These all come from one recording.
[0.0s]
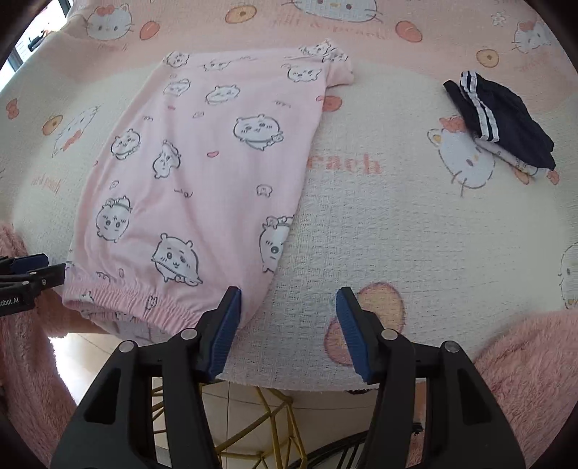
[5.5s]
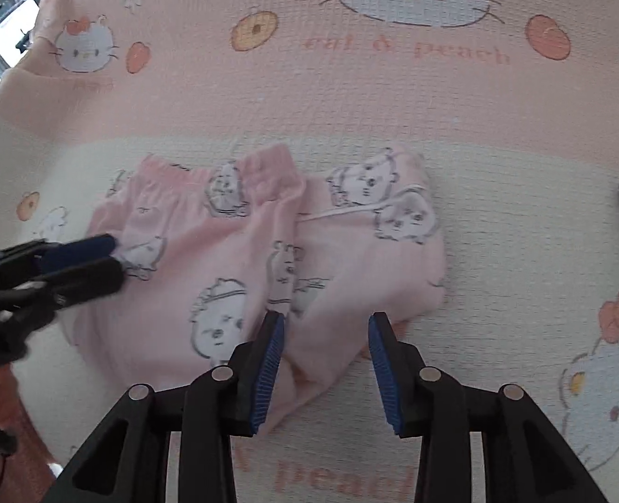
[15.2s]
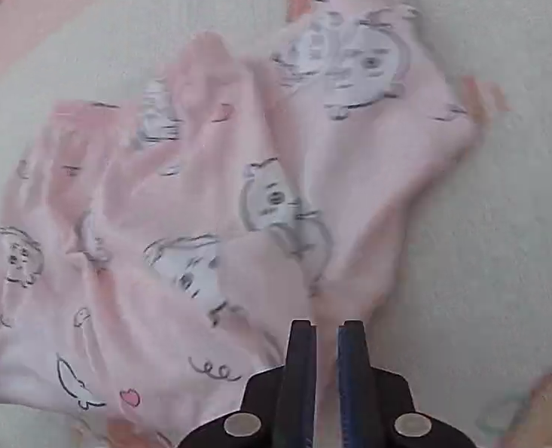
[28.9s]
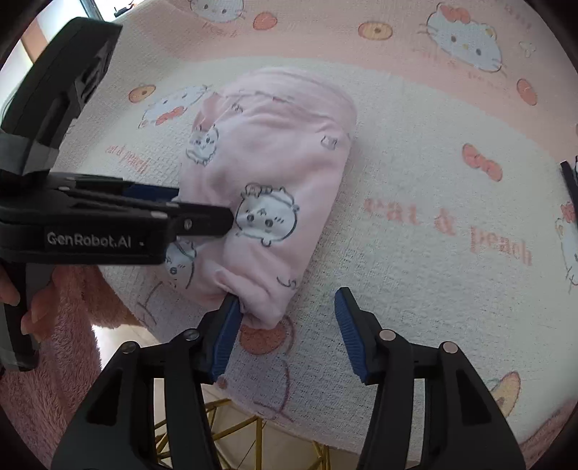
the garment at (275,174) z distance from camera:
11 cm.
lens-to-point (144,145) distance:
21 cm.
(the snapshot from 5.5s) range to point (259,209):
14 cm.
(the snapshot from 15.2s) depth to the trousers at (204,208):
16 cm.
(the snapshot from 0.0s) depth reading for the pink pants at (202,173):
16 cm.
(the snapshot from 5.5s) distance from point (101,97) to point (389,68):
43 cm.
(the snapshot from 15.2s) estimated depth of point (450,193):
13 cm.
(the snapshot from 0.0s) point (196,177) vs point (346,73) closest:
Point (196,177).
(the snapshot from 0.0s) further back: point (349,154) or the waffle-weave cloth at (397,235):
Point (349,154).
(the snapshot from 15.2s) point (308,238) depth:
14 cm.
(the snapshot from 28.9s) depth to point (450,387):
4 cm.
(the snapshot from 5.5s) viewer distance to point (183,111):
23 cm.
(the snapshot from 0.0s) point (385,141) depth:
16 cm.
